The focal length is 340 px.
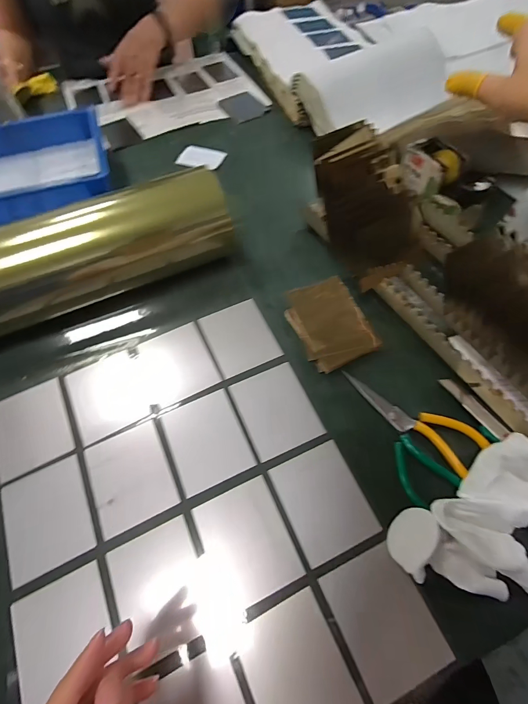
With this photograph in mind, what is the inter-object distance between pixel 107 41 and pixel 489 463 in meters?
1.160

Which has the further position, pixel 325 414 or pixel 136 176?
pixel 136 176

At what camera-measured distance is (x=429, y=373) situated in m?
0.421

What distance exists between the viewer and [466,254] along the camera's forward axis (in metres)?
0.369

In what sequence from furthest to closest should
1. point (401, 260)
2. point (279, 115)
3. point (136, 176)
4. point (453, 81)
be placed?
point (279, 115) → point (136, 176) → point (401, 260) → point (453, 81)

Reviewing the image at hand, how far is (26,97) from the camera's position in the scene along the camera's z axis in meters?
0.710

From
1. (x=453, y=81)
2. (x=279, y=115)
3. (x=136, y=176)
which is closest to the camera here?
(x=453, y=81)

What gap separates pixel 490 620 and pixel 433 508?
0.107m

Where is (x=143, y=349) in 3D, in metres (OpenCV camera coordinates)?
(-0.157, -0.003, 0.444)

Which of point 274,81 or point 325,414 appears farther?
point 274,81

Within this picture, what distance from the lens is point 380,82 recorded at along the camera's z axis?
0.606 metres

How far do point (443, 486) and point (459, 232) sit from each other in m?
0.344

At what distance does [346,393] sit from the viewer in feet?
1.310

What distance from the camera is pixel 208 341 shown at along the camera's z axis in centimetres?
45.6

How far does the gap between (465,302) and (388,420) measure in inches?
6.26

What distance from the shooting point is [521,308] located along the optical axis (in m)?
0.341

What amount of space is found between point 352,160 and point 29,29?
90.1 cm

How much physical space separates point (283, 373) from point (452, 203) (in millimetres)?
358

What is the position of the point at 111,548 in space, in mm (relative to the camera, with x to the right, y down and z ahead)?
(-150, 194, 335)

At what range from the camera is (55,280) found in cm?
46.4

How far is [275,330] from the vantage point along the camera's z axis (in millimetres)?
449

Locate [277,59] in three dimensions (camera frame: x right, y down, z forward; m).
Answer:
(0.027, -0.608, 0.705)

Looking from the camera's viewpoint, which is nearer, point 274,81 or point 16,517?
point 16,517
